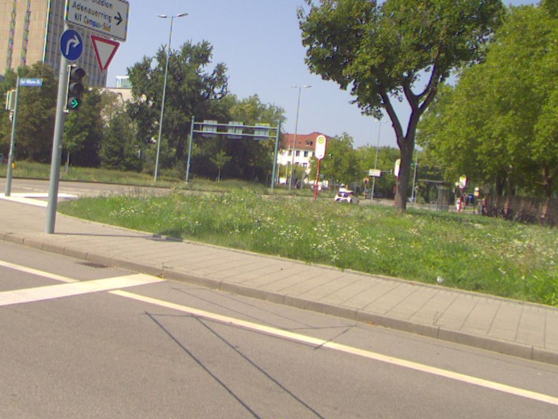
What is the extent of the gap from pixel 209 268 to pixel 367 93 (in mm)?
17198

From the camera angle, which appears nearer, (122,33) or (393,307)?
(393,307)

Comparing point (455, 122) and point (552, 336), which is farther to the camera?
point (455, 122)

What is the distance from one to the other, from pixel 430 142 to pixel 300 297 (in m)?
59.3

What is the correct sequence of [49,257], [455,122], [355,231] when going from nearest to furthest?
[49,257] → [355,231] → [455,122]

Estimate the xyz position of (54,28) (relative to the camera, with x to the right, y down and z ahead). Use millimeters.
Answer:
(-4234, -3288, 11332)

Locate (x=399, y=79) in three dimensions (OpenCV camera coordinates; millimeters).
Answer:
(4740, -5099, 26627)

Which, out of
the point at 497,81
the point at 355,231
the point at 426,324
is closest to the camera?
the point at 426,324

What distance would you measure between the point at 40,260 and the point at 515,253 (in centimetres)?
992

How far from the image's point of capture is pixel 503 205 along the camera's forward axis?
219ft

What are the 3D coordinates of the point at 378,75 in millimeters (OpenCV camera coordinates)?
(3830, -5121, 25935)

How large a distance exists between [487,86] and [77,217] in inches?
1574

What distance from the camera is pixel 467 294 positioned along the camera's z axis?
35.6 ft

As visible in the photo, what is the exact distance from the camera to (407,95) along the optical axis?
27999 millimetres

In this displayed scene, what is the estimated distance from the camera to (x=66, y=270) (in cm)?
889

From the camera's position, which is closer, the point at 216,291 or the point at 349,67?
the point at 216,291

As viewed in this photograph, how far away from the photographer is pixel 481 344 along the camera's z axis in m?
8.06

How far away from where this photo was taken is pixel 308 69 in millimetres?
26463

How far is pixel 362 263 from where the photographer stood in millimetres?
11788

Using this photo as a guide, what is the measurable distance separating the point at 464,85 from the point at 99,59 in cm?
4877

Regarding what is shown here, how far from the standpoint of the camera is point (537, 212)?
54.9m

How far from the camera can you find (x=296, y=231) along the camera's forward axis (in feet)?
45.6

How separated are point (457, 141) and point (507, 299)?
45.4 meters
